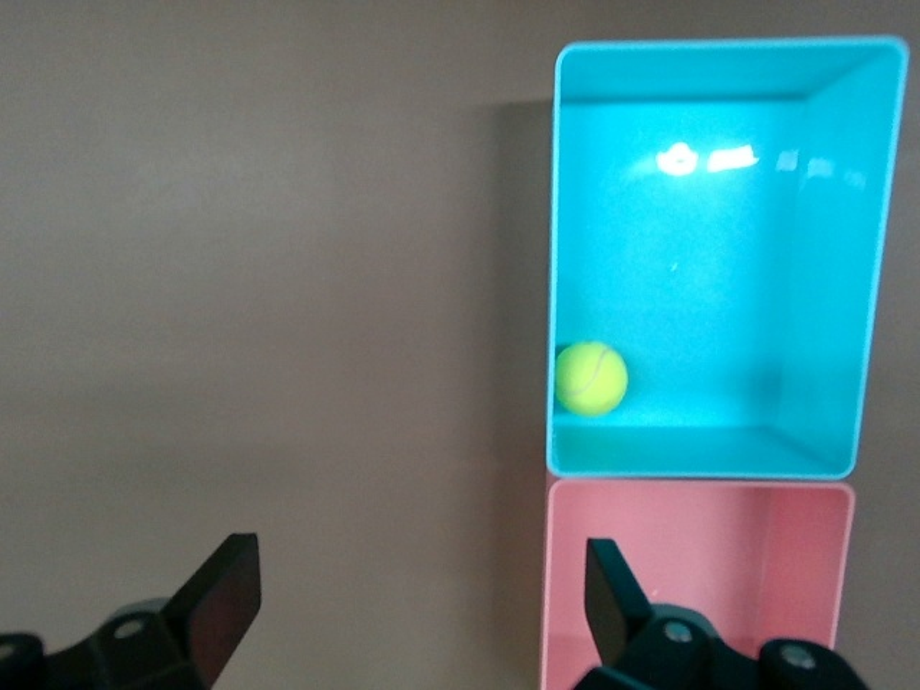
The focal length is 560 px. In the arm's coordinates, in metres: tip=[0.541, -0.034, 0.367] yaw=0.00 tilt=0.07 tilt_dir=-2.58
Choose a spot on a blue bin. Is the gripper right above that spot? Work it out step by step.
Blue bin: at (718, 217)
Spot straight below the gripper: (470, 351)
Gap right in the image ≈ 0.224 m
Gap up in the image ≈ 0.121 m
Image right, in the arm's axes = (cos(yaw), sin(yaw)) = (cos(0.00), sin(0.00)) = (1.000, 0.000)
Image up, in the arm's axes = (-sin(yaw), cos(yaw)) = (0.000, 1.000)
Move = gap right · image right + gap up · image up = 0.224 · (1.000, 0.000) + 0.121 · (0.000, 1.000) = (0.224, 0.121) m
Goal = tip + move = (0.541, -0.034) + (0.224, 0.121) = (0.765, 0.087) m
Length of the move = √(0.224² + 0.121²) = 0.255 m
Lined up (within 0.02 m)? 0.255 ≥ 0.02, so no
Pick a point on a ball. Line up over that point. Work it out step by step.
Ball: at (592, 377)
Spot straight below the gripper: (470, 351)
Gap right in the image ≈ 0.105 m
Gap up in the image ≈ -0.013 m
Image right, in the arm's axes = (cos(yaw), sin(yaw)) = (cos(0.00), sin(0.00)) = (1.000, 0.000)
Image up, in the arm's axes = (-sin(yaw), cos(yaw)) = (0.000, 1.000)
Move = gap right · image right + gap up · image up = 0.105 · (1.000, 0.000) + (-0.013) · (0.000, 1.000) = (0.105, -0.013) m
Goal = tip + move = (0.541, -0.034) + (0.105, -0.013) = (0.646, -0.047) m
Length of the move = √(0.105² + (-0.013)²) = 0.106 m
Lined up to begin with (within 0.02 m)? 0.106 ≥ 0.02, so no
